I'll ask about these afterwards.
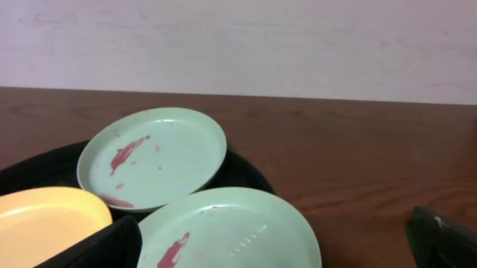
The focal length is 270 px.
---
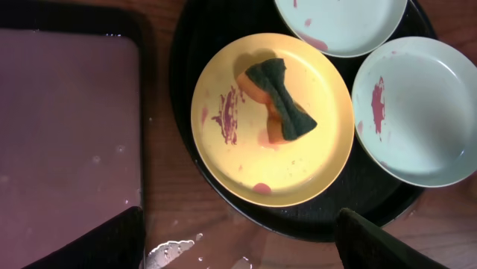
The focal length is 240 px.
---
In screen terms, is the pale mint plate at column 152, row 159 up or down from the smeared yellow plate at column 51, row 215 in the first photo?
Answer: up
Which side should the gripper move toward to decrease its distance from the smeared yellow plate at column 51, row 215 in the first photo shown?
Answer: left
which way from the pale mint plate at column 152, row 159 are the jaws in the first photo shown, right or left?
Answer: right
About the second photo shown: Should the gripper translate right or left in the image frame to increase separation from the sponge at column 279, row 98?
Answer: left
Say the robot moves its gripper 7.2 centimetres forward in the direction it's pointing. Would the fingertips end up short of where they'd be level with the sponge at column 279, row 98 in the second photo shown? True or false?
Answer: true
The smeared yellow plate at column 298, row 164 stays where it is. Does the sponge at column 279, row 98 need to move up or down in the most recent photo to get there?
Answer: down
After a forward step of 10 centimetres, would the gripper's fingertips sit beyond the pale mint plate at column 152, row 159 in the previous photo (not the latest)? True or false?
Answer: false
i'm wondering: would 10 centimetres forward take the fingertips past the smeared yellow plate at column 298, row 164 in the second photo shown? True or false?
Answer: false
